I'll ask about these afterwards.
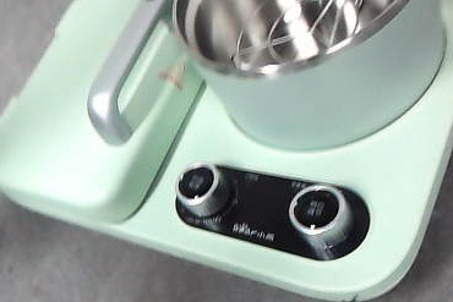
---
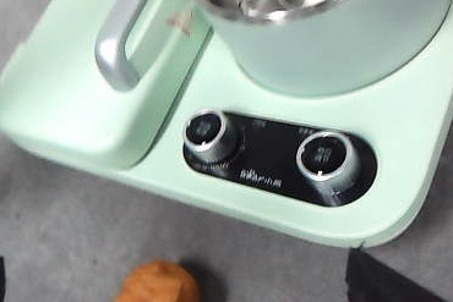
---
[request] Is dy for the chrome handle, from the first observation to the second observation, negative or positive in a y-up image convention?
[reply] Positive.
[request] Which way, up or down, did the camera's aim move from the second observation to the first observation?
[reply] Up.
